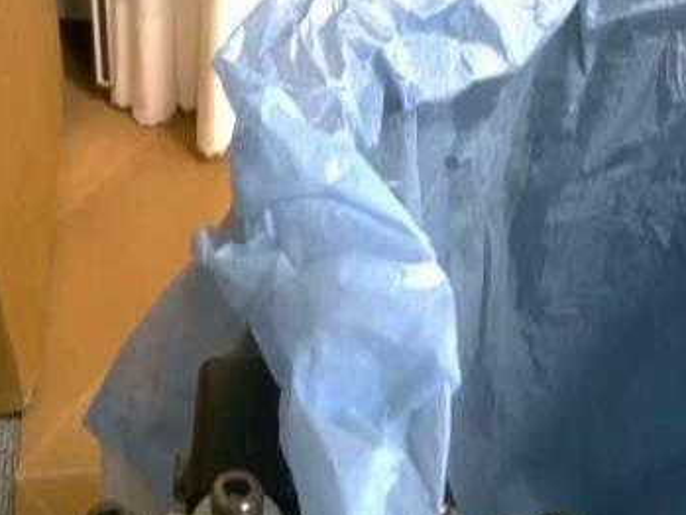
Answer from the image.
How much greater is the camera distance to the point at (504, 59) than to the point at (392, 2), in inches? -> 0.8
What is the depth value of the point at (203, 38), in inches? -> 24.5
Who's farther from the camera here, the point at (455, 144) or the point at (254, 411)? -> point at (455, 144)
What's the depth of the point at (555, 128) in this frame, in inches? -> 7.0
what depth is the point at (105, 124) at
[inches] -> 26.6
